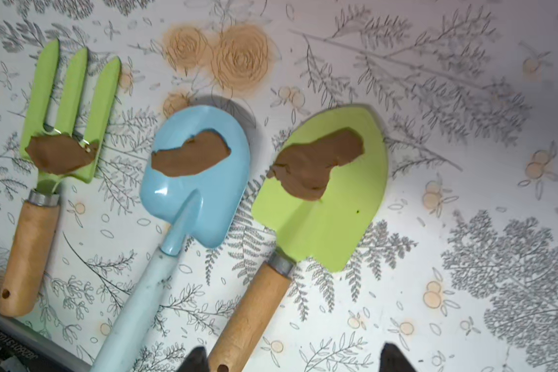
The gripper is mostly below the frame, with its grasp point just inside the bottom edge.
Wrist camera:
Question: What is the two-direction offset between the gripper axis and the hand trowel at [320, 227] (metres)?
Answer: 0.018 metres right, then 0.034 metres down.

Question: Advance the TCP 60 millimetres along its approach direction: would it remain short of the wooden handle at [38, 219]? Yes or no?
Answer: Yes.

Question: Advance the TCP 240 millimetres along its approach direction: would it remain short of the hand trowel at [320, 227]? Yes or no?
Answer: No.

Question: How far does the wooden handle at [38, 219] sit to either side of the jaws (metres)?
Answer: 0.183 metres left.

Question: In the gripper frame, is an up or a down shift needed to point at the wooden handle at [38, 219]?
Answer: Down.

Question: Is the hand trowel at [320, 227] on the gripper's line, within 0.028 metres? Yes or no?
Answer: No.

